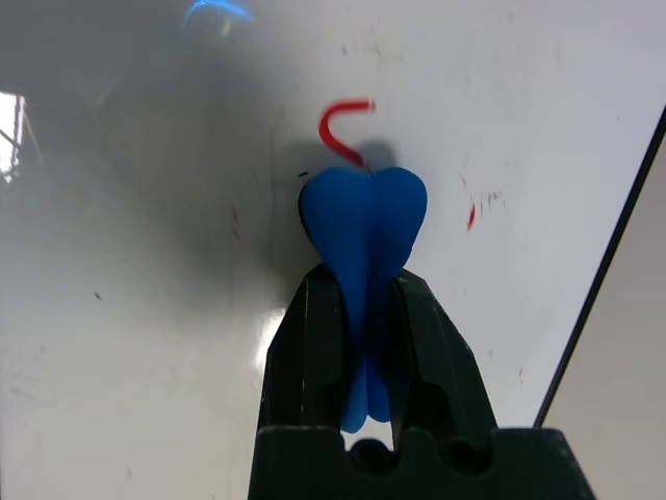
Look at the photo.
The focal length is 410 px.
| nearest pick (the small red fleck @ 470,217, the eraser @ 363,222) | The eraser. |
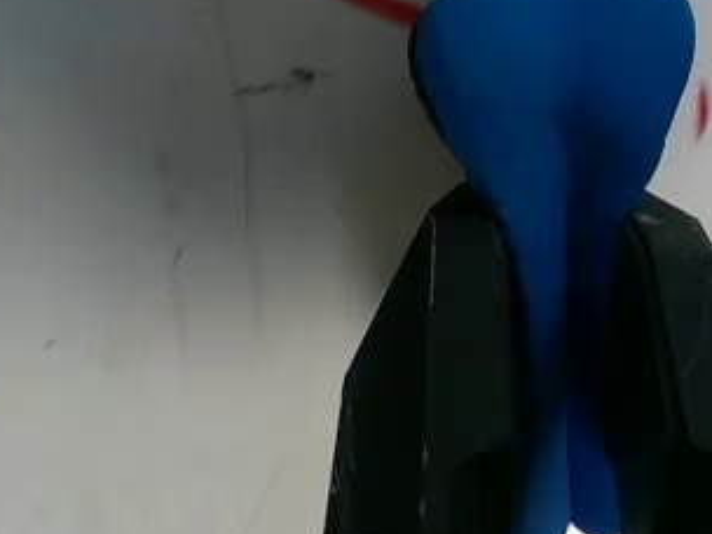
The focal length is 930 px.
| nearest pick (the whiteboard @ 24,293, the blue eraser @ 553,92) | The blue eraser. |
